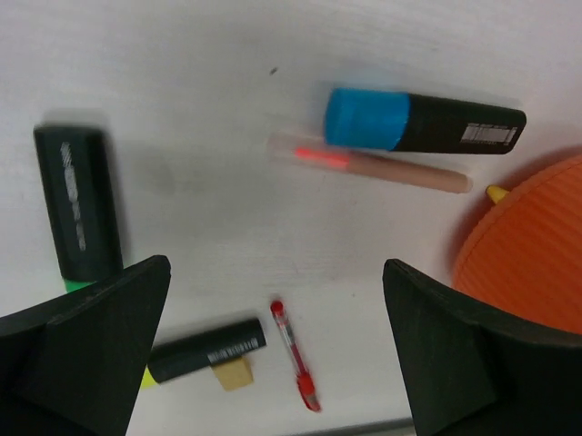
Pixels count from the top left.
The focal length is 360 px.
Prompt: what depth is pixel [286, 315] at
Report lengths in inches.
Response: 9.2

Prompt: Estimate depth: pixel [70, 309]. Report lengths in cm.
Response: 8.8

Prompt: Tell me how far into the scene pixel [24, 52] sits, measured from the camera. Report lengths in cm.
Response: 12.3

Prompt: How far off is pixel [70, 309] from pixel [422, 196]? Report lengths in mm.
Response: 179

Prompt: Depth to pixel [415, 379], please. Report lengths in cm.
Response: 11.2

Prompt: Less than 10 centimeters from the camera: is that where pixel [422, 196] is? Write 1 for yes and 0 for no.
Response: 0

